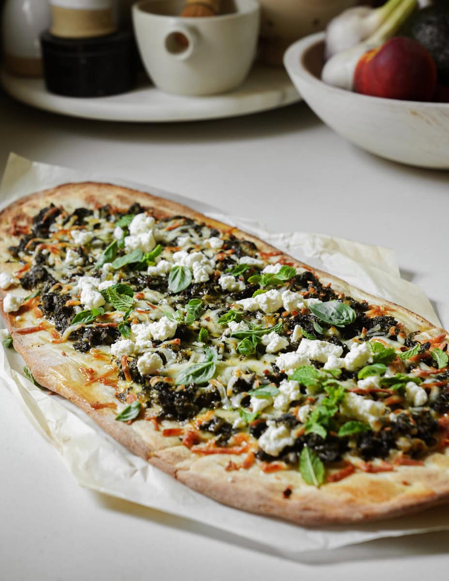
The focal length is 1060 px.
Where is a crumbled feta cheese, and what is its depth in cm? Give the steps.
Position in the image: (362, 408)
Opposite edges: (341, 402), (382, 415)
Apparent size = √((382 - 341)² + (415 - 402)²) = 43 px
Physical size ≈ 2.4 cm
Distance = focal length · physical size / apparent size = 1060 · 2.4 / 43 = 59.2 cm
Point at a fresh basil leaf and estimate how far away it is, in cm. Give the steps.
Position in the image: (333, 313)
Opposite edges: (308, 307), (356, 317)
Apparent size = √((356 - 308)² + (317 - 307)²) = 49 px
Physical size ≈ 3.0 cm
Distance = focal length · physical size / apparent size = 1060 · 3.0 / 49 = 64.9 cm
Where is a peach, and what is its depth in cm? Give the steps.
Position in the image: (397, 71)
Opposite edges: (355, 70), (436, 72)
Apparent size = √((436 - 355)² + (72 - 70)²) = 81 px
Physical size ≈ 6.4 cm
Distance = focal length · physical size / apparent size = 1060 · 6.4 / 81 = 83.8 cm
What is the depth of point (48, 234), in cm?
79.0
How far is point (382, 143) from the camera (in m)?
0.85
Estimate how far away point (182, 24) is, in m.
0.92
